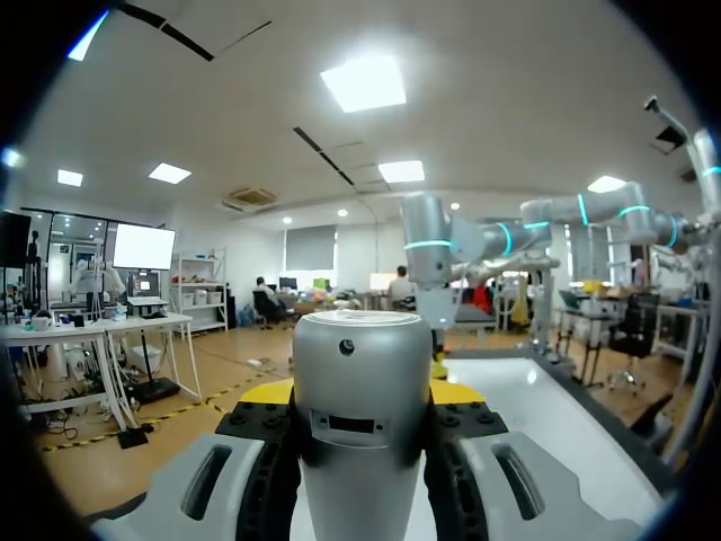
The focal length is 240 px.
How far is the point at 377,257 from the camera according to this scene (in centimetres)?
504.7

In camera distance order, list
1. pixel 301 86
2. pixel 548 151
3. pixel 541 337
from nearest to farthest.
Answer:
pixel 301 86, pixel 541 337, pixel 548 151

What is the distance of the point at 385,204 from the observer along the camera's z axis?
4.480 meters

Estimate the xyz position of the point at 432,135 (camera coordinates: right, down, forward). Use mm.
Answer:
(747, -1629, 2290)

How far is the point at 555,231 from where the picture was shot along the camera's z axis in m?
3.773

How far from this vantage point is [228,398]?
166.2 cm

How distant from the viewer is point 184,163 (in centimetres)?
224.9

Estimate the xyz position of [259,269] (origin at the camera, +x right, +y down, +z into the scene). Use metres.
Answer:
(-2.561, -0.221, 5.348)

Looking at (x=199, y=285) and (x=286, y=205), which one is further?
(x=286, y=205)

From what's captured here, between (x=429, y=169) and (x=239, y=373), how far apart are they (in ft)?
12.007

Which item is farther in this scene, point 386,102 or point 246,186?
point 246,186

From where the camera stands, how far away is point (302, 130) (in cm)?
214.2

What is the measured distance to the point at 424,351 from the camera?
78 millimetres

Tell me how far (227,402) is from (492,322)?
2200 millimetres

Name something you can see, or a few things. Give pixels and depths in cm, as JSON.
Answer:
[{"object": "inspection probe", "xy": [361, 406], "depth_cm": 6.8}]

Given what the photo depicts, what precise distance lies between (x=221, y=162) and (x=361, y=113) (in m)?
1.991

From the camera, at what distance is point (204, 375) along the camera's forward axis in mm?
1995

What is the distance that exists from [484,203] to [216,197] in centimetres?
513.5
